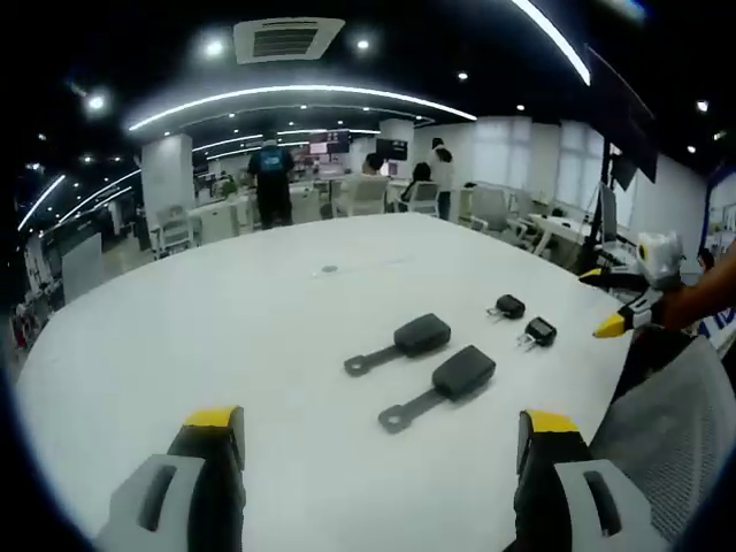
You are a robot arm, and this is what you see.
- What is the distance between the camera and point [474, 344], in millimeters?
- About 356 millimeters
- Seen from the camera, which is farther off, point [319, 412] or point [422, 266]?
- Point [422, 266]
- What is the distance between point [474, 344] and point [343, 303], measured point to point, in millimeters?
- About 238 millimeters
- For point [252, 352] and point [343, 303], whose distance to the camera is larger?
- Point [343, 303]
- Checking: how far is point [446, 470] from my camera right now, in millimeters?
- About 181 millimeters
